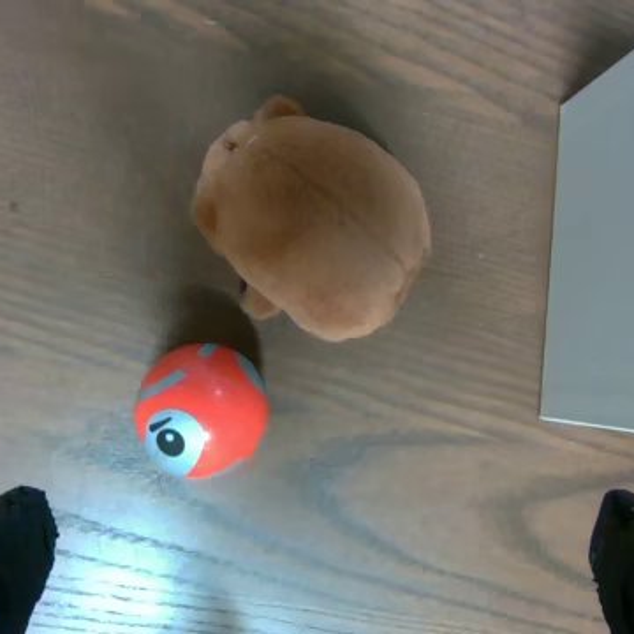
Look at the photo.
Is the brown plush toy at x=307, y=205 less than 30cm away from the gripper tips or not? yes
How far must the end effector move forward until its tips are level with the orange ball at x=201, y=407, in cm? 11.9cm more.
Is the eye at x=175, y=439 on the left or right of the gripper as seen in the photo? The eye at x=175, y=439? left.
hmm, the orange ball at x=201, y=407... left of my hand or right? Left, as far as I can tell.
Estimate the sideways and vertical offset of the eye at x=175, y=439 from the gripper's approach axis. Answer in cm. The gripper should go 5.5cm to the left and 7.3cm down.
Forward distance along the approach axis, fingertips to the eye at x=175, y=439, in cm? About 11.4cm along the axis.
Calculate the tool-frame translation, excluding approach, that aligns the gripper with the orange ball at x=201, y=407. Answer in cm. It's 4.4cm to the left and 6.1cm down.
